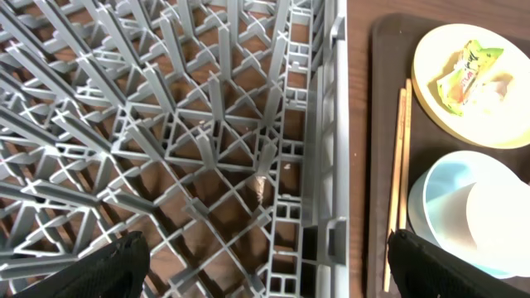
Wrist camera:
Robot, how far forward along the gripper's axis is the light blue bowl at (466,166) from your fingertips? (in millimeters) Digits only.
186
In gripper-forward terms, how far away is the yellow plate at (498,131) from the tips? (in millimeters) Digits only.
251
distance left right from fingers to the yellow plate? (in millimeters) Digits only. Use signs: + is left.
-300
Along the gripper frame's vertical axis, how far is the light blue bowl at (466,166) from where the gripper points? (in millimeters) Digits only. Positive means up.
-74
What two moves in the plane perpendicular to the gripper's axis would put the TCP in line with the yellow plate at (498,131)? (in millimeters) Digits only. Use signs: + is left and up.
-300, -58
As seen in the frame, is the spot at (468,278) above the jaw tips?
no
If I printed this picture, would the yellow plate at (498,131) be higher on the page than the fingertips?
yes
